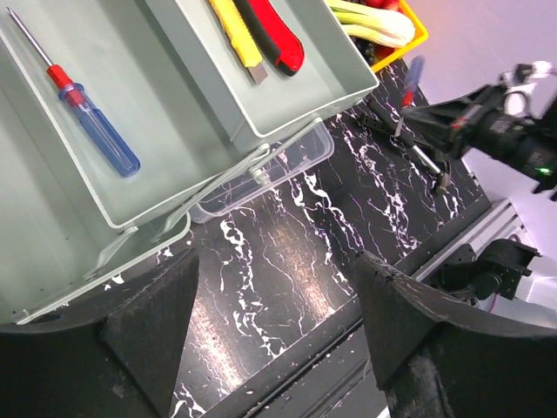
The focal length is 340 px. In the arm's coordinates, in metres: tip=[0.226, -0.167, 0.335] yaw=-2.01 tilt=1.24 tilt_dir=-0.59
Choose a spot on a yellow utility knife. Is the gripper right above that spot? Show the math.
Yellow utility knife: pixel (240, 38)
Spot straight below the gripper: (170, 304)
Error right in the image ≈ 0.009 m
Error up in the image ≈ 0.238 m
Image right, in the arm's axes = (cos(yaw), sin(yaw)) = (cos(-2.01), sin(-2.01)) = (-0.425, -0.905)
Image up, in the arm's axes = (-sin(yaw), cos(yaw)) = (0.905, -0.425)
Move = error right × image right + error up × image up = 0.009 × (-0.425, -0.905) + 0.238 × (0.905, -0.425) = (0.212, -0.109) m
New position = tip + move = (0.226, -0.167) + (0.212, -0.109) = (0.438, -0.276) m
Length of the move = √(0.212² + (-0.109)²) = 0.238 m
Lined up (within 0.02 m)? 0.238 ≥ 0.02, so no
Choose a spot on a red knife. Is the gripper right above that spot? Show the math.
Red knife: pixel (279, 43)
Spot straight below the gripper: (170, 304)
Error right in the image ≈ 0.048 m
Error up in the image ≈ 0.242 m
Image right, in the arm's axes = (cos(yaw), sin(yaw)) = (cos(-2.01), sin(-2.01)) = (-0.425, -0.905)
Image up, in the arm's axes = (-sin(yaw), cos(yaw)) = (0.905, -0.425)
Move = error right × image right + error up × image up = 0.048 × (-0.425, -0.905) + 0.242 × (0.905, -0.425) = (0.199, -0.146) m
New position = tip + move = (0.226, -0.167) + (0.199, -0.146) = (0.425, -0.313) m
Length of the move = √(0.199² + (-0.146)²) = 0.247 m
Lined up (within 0.02 m)? 0.247 ≥ 0.02, so no
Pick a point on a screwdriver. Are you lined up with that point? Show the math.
Screwdriver: pixel (93, 121)
Spot straight below the gripper: (170, 304)
Error right in the image ≈ -0.107 m
Error up in the image ≈ 0.148 m
Image right, in the arm's axes = (cos(yaw), sin(yaw)) = (cos(-2.01), sin(-2.01)) = (-0.425, -0.905)
Image up, in the arm's axes = (-sin(yaw), cos(yaw)) = (0.905, -0.425)
Move = error right × image right + error up × image up = -0.107 × (-0.425, -0.905) + 0.148 × (0.905, -0.425) = (0.179, 0.034) m
New position = tip + move = (0.226, -0.167) + (0.179, 0.034) = (0.405, -0.133) m
Length of the move = √(0.179² + 0.034²) = 0.182 m
Lined up (within 0.02 m)? 0.182 ≥ 0.02, so no
